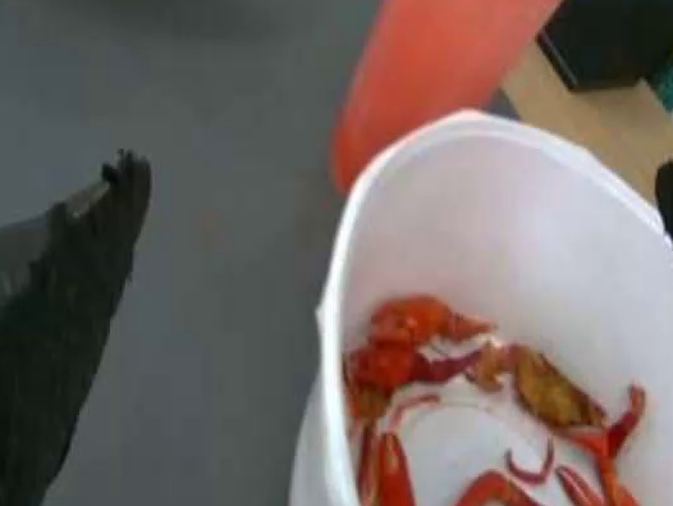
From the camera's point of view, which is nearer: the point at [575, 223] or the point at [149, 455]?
The point at [149, 455]
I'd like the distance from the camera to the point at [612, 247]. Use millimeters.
299 mm
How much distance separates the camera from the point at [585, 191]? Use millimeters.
292 mm
